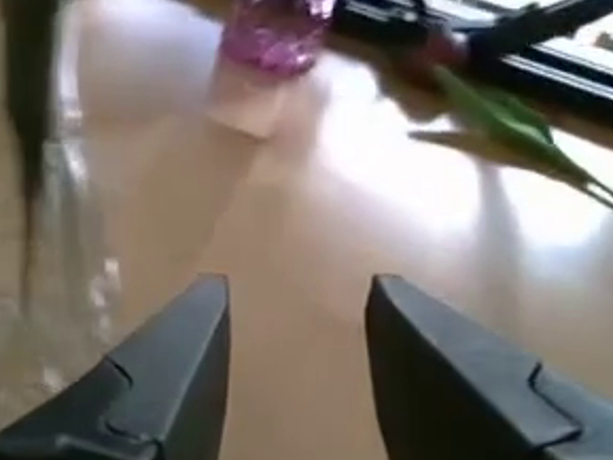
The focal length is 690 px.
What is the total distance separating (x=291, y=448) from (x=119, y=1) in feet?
1.18

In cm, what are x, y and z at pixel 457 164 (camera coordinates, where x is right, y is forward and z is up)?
(8.9, 42.9, 4.0)

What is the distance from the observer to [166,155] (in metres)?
0.34

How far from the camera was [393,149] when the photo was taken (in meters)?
0.42

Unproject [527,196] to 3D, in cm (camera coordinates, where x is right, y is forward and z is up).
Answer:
(12.8, 42.3, 2.1)

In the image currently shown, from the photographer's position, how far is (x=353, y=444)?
0.24 metres

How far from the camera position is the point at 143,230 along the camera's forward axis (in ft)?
0.97

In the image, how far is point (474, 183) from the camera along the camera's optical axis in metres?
0.42

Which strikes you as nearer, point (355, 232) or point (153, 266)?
point (153, 266)

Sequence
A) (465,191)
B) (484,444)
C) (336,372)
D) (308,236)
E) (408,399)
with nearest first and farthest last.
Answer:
(484,444) → (408,399) → (336,372) → (308,236) → (465,191)

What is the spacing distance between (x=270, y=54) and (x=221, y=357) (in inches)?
14.91

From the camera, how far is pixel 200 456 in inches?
3.24

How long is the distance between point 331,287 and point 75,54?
220 mm

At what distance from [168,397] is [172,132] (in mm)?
308

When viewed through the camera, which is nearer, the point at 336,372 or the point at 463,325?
the point at 463,325

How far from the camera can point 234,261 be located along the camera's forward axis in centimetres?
29.8

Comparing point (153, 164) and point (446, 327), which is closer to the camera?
point (446, 327)

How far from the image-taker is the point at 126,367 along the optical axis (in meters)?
0.07

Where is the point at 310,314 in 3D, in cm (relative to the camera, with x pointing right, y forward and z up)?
(0.1, 28.8, -3.5)

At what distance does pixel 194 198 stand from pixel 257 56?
162mm

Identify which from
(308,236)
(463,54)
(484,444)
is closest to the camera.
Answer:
(484,444)

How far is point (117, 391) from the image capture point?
69 mm

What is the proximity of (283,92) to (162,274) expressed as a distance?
0.641 ft
